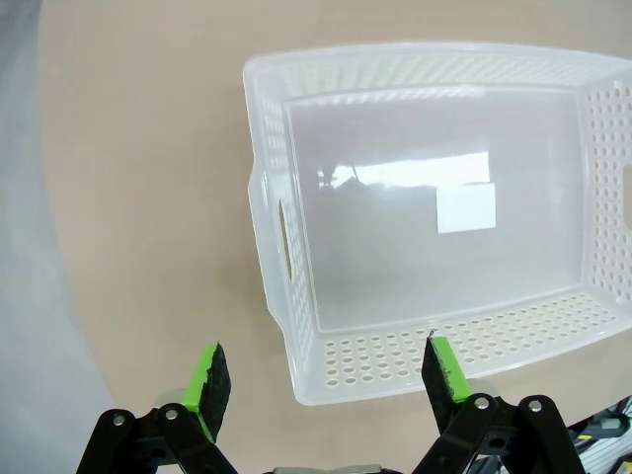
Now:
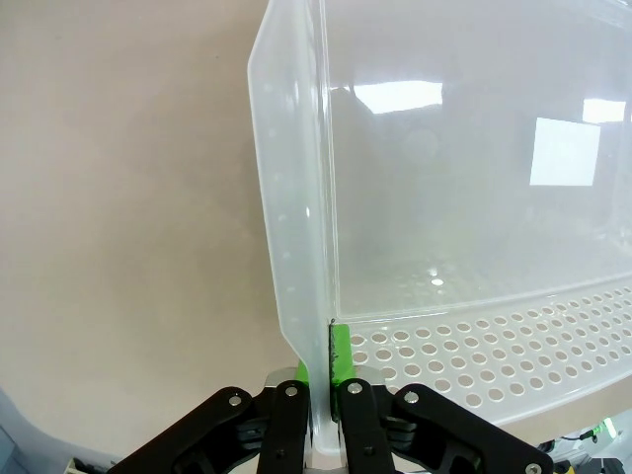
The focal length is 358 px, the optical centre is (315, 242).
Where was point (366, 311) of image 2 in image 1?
[552, 268]
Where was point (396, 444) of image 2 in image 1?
on the gripper
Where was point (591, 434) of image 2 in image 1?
out of view
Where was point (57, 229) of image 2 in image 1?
[328, 223]
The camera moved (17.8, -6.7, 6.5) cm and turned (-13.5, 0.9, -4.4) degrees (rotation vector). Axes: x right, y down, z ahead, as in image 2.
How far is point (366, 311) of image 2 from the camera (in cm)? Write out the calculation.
In image 1: (552, 268)
Lens distortion: too large to triangulate
Depth: about 21.1 cm
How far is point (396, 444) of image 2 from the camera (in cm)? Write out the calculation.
In image 1: it moves with the camera, so can't triangulate
Depth: about 9.4 cm
